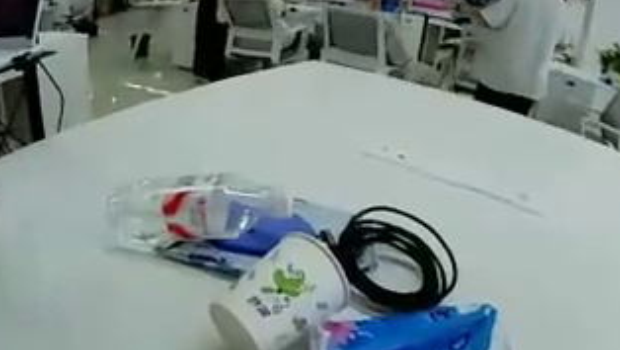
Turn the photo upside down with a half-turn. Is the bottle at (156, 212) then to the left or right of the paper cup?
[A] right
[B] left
A
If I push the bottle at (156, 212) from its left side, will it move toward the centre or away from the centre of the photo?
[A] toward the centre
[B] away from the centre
A
